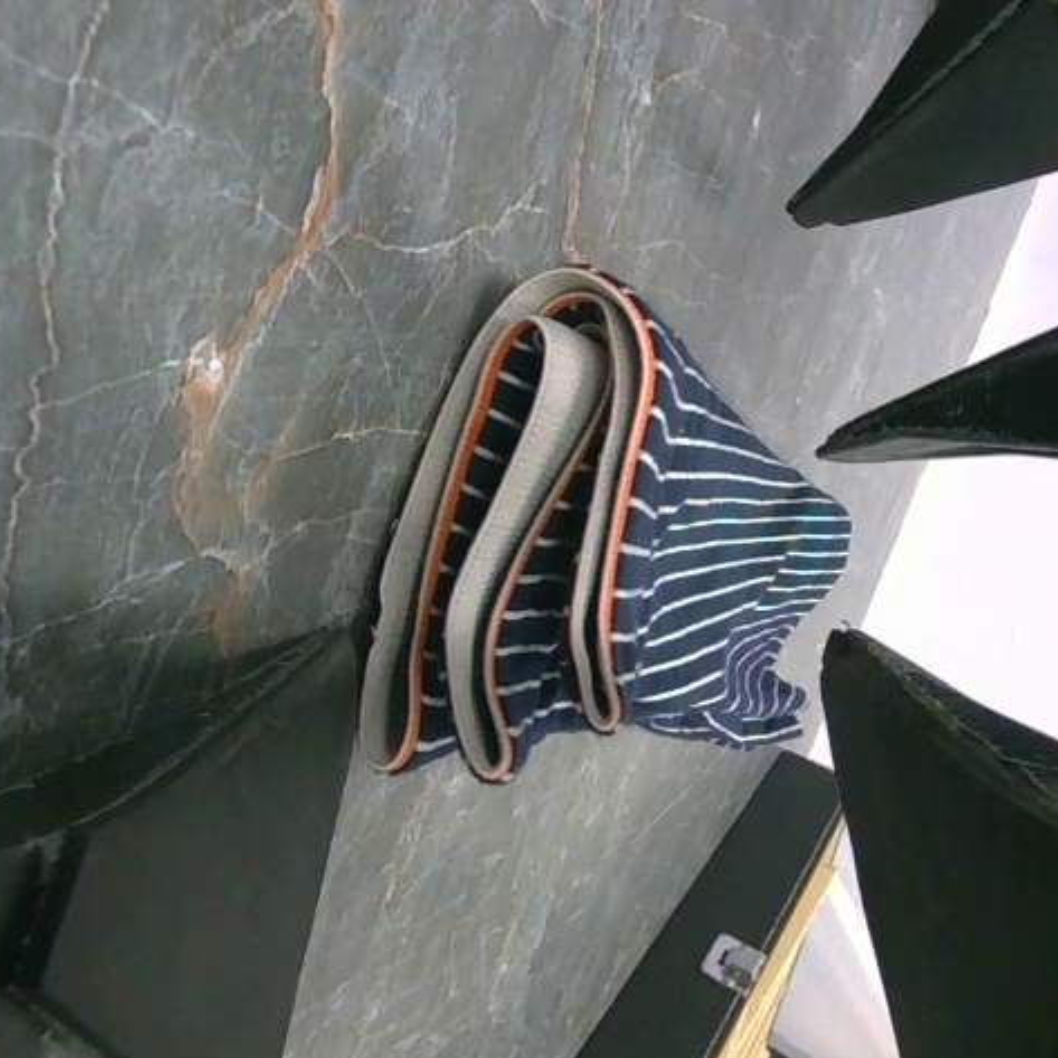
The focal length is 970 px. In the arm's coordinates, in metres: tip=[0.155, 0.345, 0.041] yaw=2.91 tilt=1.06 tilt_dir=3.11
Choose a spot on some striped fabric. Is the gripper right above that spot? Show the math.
Striped fabric: at (616, 549)
Going straight down, the gripper lands at: (503, 614)
Gap right in the image ≈ 0.021 m
Gap up in the image ≈ 0.003 m
Image right, in the arm's axes = (cos(yaw), sin(yaw)) = (cos(2.91), sin(2.91)) = (-0.973, 0.230)
Image up, in the arm's axes = (-sin(yaw), cos(yaw)) = (-0.230, -0.973)
Move = gap right × image right + gap up × image up = 0.021 × (-0.973, 0.230) + 0.003 × (-0.230, -0.973) = (-0.021, 0.002) m
New position = tip + move = (0.155, 0.345) + (-0.021, 0.002) = (0.134, 0.347) m
Distance to move = √((-0.021)² + 0.002²) = 0.021 m
Lined up (within 0.02 m)? 0.021 ≥ 0.02, so no
